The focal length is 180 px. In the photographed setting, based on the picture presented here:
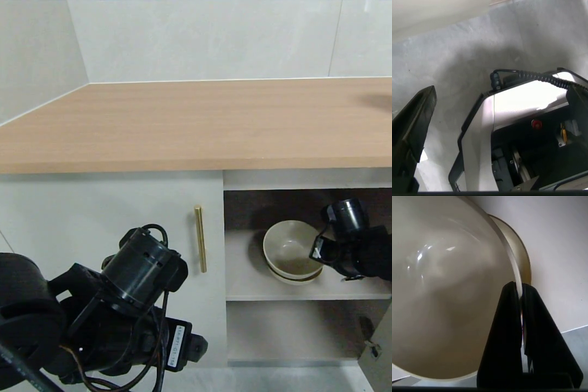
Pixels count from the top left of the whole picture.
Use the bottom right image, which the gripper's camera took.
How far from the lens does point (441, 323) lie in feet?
0.630

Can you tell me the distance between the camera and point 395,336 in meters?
0.175

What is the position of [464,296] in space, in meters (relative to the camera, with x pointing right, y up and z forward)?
(-0.026, -0.002, 0.191)

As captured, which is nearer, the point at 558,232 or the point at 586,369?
the point at 558,232

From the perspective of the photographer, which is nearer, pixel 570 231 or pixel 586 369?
pixel 570 231

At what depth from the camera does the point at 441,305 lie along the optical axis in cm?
19.6

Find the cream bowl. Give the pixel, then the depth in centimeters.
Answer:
(425, 289), 19.6 centimeters

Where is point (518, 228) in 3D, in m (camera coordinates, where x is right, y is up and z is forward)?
(0.032, 0.074, 0.199)

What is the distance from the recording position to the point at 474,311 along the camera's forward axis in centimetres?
18.8

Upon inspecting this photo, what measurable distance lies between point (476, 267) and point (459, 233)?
3.6 cm

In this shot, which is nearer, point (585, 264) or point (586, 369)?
point (585, 264)

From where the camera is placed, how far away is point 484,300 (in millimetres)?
185

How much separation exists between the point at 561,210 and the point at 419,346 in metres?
0.198

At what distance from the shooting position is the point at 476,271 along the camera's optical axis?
0.602 feet

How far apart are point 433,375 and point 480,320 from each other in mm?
63

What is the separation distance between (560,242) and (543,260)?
2.6cm

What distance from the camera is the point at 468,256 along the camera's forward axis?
18.2 cm

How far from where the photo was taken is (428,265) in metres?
0.193
